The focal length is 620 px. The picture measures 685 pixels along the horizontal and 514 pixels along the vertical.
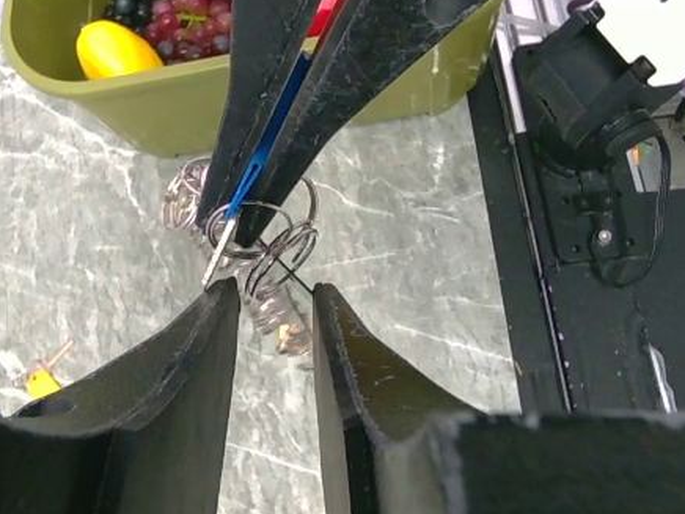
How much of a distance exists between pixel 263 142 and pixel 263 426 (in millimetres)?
408

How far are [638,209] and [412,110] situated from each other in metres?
0.196

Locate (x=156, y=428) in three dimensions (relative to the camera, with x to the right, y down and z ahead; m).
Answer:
(-0.022, 0.020, 0.073)

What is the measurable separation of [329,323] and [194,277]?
43.8cm

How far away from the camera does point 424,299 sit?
1.666 feet

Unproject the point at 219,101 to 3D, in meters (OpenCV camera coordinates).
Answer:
(-0.092, -0.116, 0.448)

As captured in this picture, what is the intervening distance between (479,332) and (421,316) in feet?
0.152

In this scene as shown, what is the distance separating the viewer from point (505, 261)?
0.510 m

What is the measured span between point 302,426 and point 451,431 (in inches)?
18.70

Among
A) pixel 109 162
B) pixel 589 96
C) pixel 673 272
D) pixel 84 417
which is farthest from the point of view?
pixel 109 162

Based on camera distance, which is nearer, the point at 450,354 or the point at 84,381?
the point at 84,381

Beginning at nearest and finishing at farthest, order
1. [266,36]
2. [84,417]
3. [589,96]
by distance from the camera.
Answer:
[84,417] → [266,36] → [589,96]

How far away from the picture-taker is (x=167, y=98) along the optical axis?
43.1cm

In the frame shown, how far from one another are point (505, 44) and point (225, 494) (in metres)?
0.455

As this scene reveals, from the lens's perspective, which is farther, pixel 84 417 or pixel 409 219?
pixel 409 219

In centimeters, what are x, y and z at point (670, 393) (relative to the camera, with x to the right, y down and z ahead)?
(23.6, 9.8, 46.6)

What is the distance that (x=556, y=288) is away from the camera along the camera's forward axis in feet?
1.626

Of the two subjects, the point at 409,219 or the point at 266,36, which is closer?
the point at 266,36

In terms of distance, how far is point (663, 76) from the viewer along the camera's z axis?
0.370 meters

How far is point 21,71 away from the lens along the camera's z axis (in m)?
0.410

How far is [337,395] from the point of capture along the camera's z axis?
0.278 ft

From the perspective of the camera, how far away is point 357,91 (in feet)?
0.353

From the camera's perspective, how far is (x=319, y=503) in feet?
1.560
